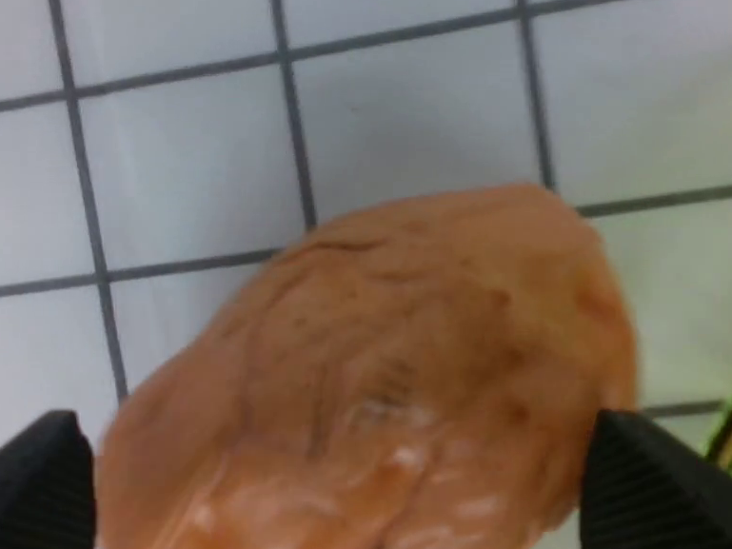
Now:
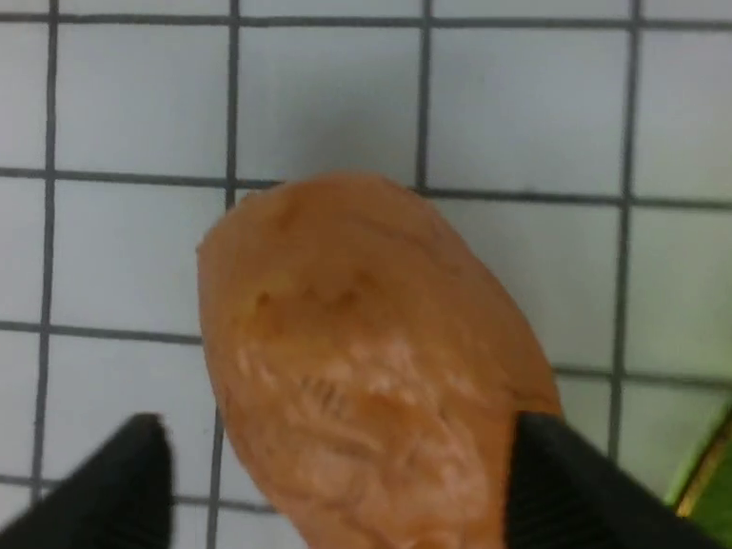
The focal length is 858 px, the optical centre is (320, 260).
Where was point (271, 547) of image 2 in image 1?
out of view
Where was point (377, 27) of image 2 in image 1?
[231, 68]
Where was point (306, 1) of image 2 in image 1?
[147, 54]
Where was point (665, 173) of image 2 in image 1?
[595, 175]
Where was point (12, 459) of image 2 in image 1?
out of view
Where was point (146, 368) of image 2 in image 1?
hidden
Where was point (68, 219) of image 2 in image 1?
out of view
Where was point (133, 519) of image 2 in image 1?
on the gripper
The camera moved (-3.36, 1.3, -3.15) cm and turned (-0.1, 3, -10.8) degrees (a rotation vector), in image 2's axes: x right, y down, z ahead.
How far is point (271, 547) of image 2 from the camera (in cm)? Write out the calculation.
Same point in image 1: out of view, so can't triangulate
Depth by eye ≈ 21.5 cm
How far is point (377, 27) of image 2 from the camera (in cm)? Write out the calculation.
Same point in image 1: (231, 68)
Lens distortion: small
Without the rotation = (231, 68) rotated by (0.1, -3, 10.8) degrees = (224, 48)
Shift in x = 224 - 377 = -153 px
Pixels from centre = 224 - 320 = -96 px
Depth = (focal length * move right - pixels from centre * move ahead) / shift = (858 * (-3.36) - (-96) * (-3.15)) / (-153) = (-2882.88 - 302.4) / (-153) = -3185.28 / (-153) = 20.8 cm
